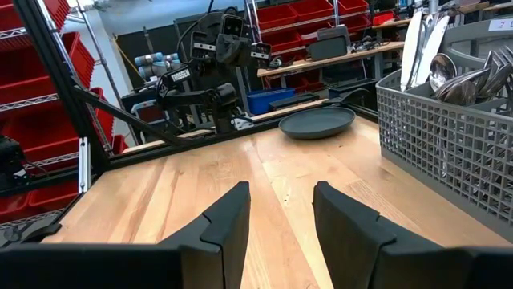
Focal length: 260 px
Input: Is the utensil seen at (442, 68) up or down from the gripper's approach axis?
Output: It's up in the gripper's frame.
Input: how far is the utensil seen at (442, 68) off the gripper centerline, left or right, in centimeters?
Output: It comes to 25.7 centimeters to the right.
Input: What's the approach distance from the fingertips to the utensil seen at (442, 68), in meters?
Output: Something like 0.290 meters.
